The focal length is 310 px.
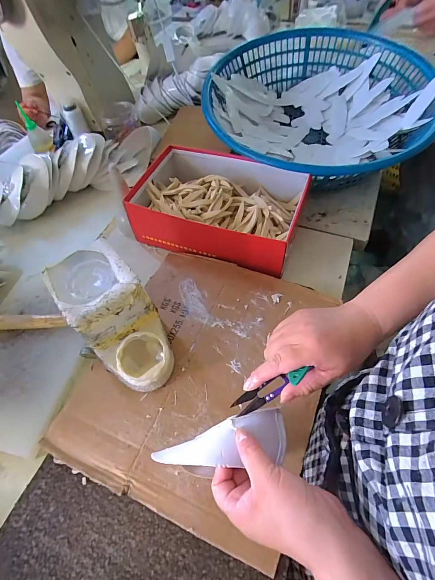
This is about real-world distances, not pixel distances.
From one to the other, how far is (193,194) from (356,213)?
37.3 cm

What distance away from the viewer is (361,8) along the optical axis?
4.711ft

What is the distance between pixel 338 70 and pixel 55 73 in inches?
30.98

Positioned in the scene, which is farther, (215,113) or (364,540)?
(215,113)

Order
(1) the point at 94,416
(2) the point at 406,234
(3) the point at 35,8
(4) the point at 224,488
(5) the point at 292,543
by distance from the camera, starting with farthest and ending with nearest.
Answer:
(2) the point at 406,234, (3) the point at 35,8, (1) the point at 94,416, (4) the point at 224,488, (5) the point at 292,543

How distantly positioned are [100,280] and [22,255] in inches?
16.43

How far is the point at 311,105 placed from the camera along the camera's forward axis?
869 millimetres

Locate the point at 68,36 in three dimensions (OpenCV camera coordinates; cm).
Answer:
(-38.6, -65.8, 80.0)

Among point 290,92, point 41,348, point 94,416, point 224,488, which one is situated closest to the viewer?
point 224,488

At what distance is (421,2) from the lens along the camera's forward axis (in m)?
0.803

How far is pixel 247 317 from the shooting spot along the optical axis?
517 mm

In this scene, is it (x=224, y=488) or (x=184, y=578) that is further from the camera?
(x=184, y=578)

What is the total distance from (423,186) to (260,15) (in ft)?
3.286

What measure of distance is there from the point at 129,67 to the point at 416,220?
1.302 meters

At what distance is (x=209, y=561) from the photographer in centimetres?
35.8

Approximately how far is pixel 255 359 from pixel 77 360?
290 millimetres

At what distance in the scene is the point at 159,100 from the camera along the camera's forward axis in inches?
37.65

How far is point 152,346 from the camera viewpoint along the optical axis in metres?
0.468

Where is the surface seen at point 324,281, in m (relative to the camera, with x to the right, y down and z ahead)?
(0.203, -0.017, 0.585)

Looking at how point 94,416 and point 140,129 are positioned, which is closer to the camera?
point 94,416

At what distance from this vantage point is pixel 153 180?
0.639 meters

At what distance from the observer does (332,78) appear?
867mm

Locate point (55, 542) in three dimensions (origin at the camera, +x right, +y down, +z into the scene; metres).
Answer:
(-0.198, 0.309, 0.377)
